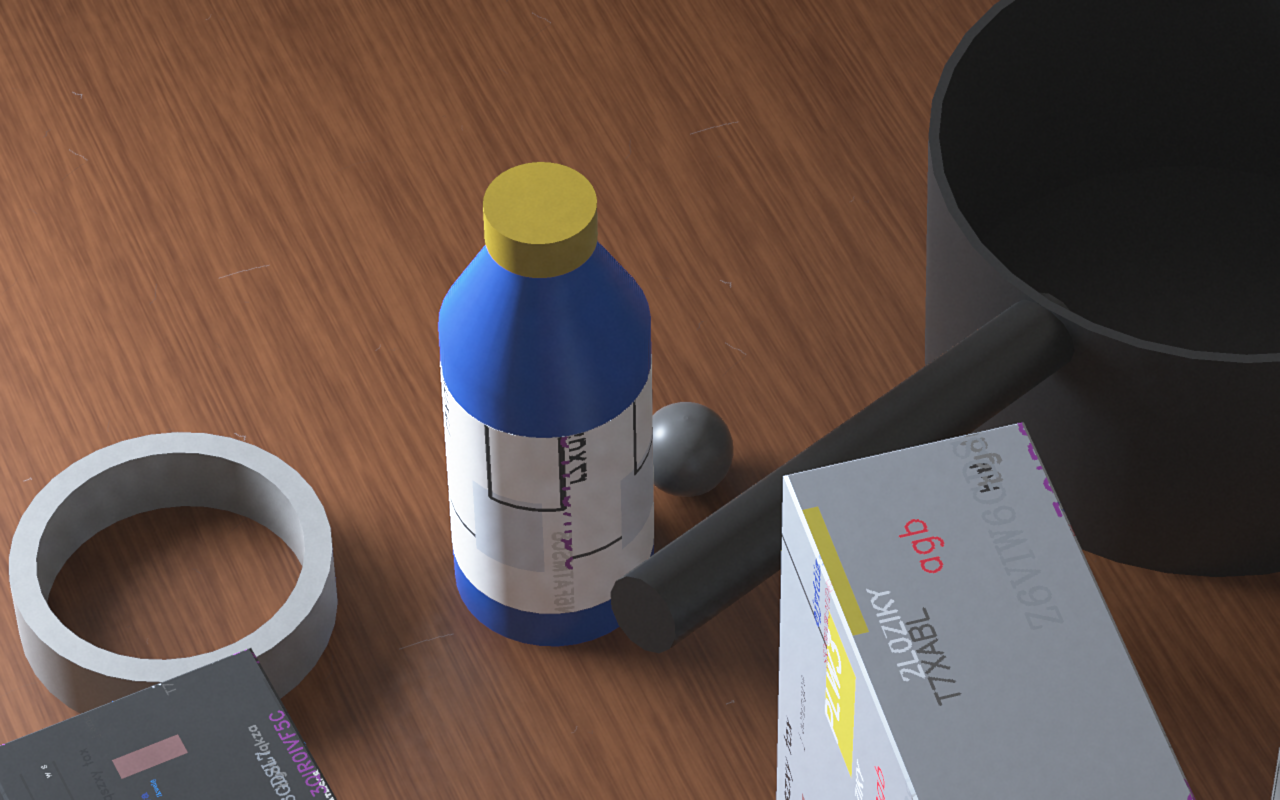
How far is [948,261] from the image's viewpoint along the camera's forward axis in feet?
4.086

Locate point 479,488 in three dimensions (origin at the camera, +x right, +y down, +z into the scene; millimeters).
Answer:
(-44, 24, 1209)

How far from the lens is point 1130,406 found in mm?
1215

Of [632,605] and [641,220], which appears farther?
[641,220]

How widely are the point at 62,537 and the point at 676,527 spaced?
0.177 meters

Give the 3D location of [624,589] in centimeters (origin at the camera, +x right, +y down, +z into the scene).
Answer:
(-0.4, 4.8, 111.1)

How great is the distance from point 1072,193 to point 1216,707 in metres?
0.199

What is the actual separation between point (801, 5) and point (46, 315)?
269mm

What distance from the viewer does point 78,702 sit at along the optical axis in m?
1.232

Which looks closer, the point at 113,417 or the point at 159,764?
the point at 159,764

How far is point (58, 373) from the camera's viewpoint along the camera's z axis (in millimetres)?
1322

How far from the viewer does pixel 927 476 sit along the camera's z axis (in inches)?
39.58

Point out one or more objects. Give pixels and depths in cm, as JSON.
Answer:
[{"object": "ball", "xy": [690, 449], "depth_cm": 126.7}]

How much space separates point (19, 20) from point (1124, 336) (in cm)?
41.6

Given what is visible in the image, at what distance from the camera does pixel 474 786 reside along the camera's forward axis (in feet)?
3.996

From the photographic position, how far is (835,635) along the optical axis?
988 millimetres

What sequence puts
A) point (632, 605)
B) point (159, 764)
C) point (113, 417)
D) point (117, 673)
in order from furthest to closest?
point (113, 417) → point (117, 673) → point (632, 605) → point (159, 764)

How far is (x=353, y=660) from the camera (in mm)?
1248
